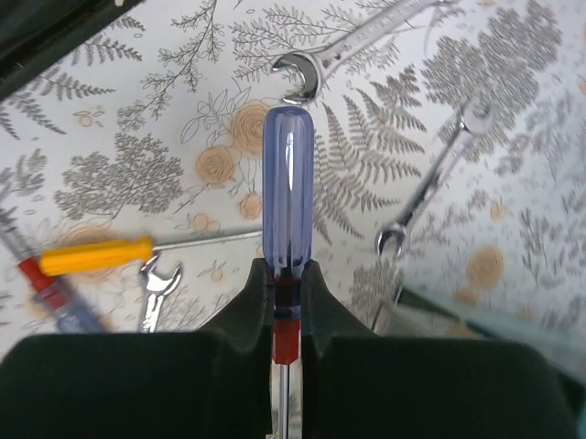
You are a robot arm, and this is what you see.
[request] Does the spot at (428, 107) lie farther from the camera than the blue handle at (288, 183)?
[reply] yes
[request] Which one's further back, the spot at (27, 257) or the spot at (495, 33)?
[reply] Depth comparison of the spot at (27, 257) and the spot at (495, 33): the farther is the spot at (495, 33).
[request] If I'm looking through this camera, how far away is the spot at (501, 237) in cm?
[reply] The distance between the lens and the spot at (501, 237) is 32.6 cm.
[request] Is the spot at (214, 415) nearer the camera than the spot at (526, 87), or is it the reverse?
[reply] Of the spot at (214, 415) and the spot at (526, 87), the shallower in depth is the spot at (214, 415).
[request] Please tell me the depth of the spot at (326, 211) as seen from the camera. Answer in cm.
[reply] Along the camera's viewing axis, the spot at (326, 211) is 28.6 cm out.
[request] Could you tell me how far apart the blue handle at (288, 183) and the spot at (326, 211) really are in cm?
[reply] The Euclidean distance from the blue handle at (288, 183) to the spot at (326, 211) measures 16.3 cm.
